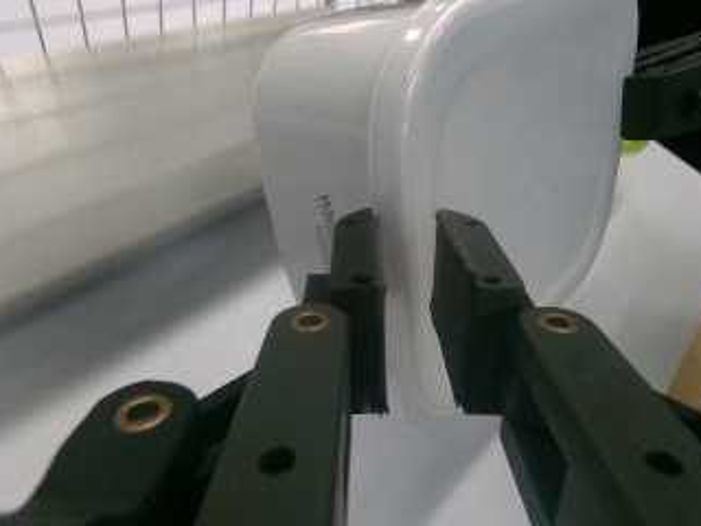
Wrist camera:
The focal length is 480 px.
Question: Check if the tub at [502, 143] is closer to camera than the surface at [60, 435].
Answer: Yes.

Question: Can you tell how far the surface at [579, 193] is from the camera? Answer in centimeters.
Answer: 18.2

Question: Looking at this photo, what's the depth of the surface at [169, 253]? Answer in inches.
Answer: 9.7

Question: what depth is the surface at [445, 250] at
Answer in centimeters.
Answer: 9.8

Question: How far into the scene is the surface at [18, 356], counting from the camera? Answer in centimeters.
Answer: 19.9

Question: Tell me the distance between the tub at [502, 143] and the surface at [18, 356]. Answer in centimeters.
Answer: 20.4

